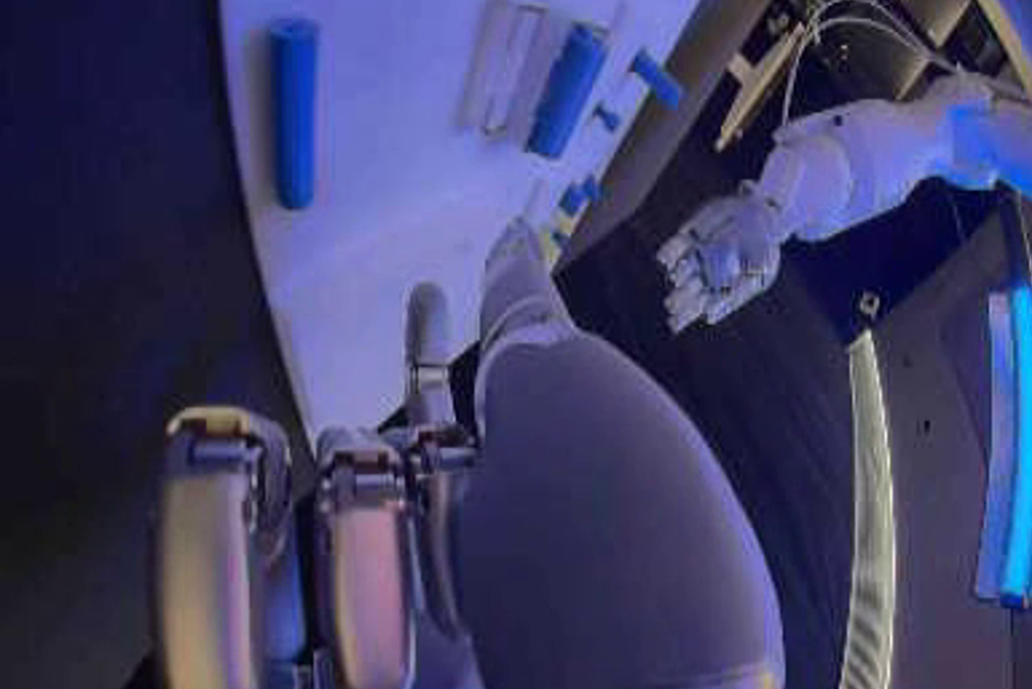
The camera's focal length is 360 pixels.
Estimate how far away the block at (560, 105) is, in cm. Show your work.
Actual size ≈ 6.5 cm
Edges: (540, 153), (594, 27)
Size in pixels = √((594 − 540)² + (153 − 27)²) = 137 px
Depth = focal length × actual size ÷ size in pixels = 360 × 6.5 ÷ 137 = 17.1 cm
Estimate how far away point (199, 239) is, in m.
0.100
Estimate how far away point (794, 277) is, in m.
1.671
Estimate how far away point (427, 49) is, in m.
0.121
